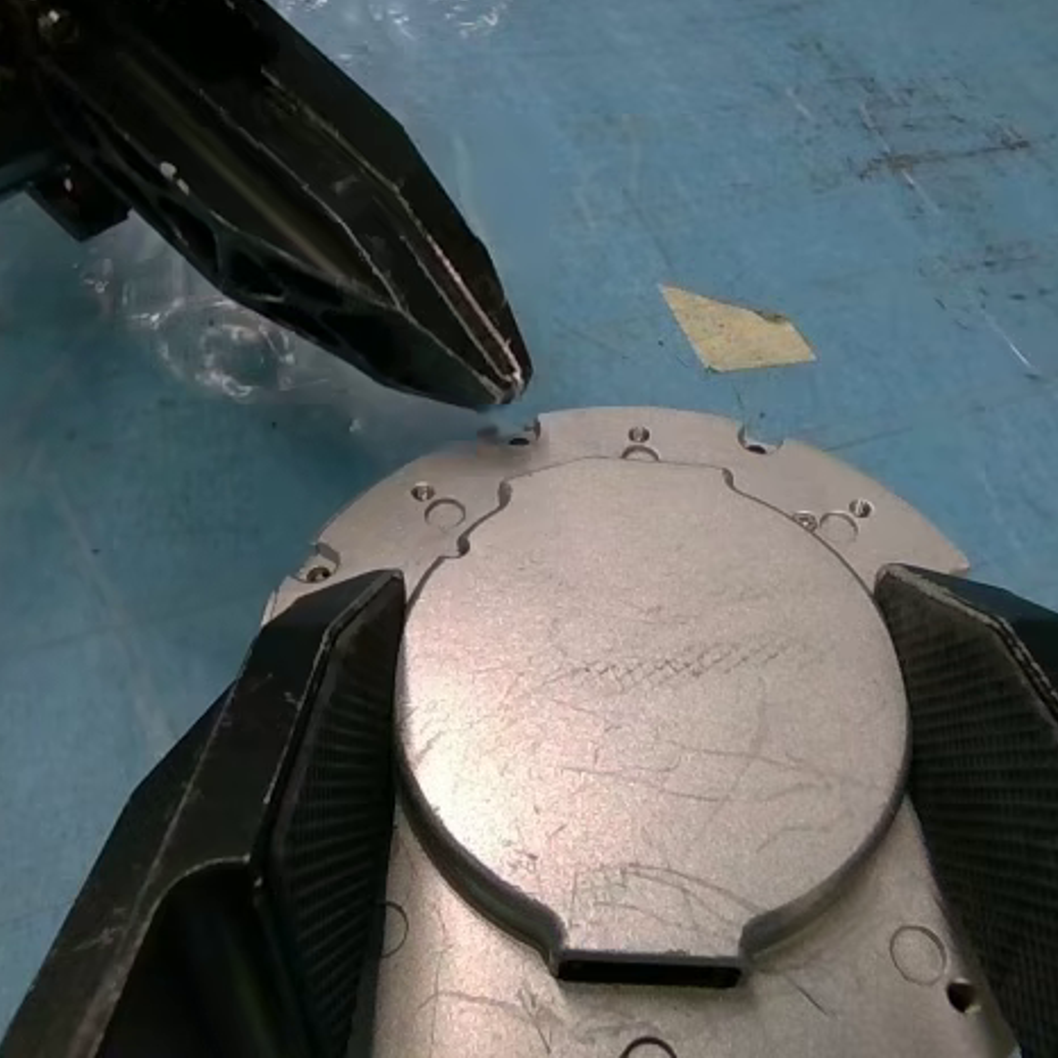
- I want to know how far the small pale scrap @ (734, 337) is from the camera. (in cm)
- 19.5 centimetres
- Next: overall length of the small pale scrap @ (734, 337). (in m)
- 0.029 metres
